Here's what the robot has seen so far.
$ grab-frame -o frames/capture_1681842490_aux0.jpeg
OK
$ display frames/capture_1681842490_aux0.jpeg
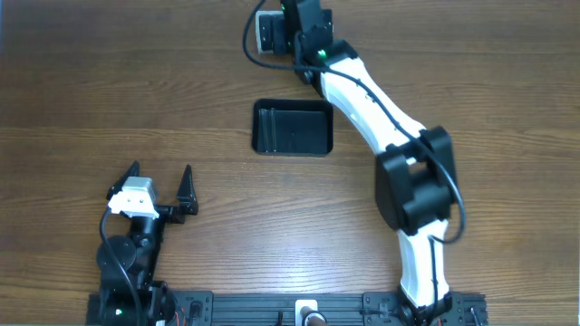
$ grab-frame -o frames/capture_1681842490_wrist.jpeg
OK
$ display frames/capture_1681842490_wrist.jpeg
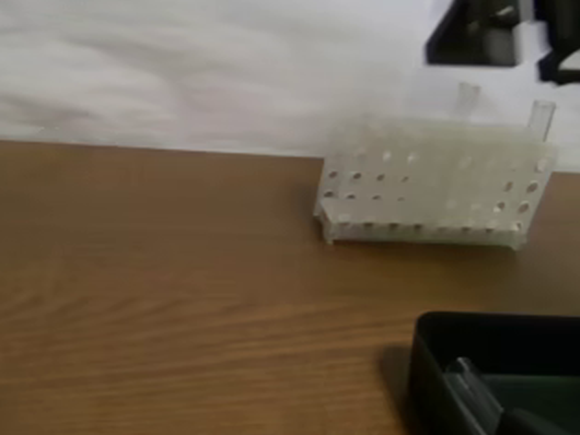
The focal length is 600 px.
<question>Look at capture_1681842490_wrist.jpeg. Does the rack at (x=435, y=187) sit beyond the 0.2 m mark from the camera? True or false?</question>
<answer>true</answer>
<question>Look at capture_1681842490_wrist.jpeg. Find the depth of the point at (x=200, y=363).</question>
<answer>0.355 m</answer>
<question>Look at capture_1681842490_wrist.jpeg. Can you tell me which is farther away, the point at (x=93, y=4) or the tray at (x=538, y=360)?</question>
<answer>the point at (x=93, y=4)</answer>
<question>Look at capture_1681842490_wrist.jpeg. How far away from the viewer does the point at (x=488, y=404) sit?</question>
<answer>0.367 m</answer>
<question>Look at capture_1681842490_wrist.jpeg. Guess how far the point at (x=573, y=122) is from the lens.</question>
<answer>0.725 m</answer>
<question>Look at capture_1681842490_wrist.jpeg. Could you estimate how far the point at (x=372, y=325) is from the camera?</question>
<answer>0.424 m</answer>
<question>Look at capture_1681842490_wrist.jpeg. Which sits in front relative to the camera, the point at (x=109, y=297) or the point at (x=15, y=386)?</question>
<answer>the point at (x=15, y=386)</answer>
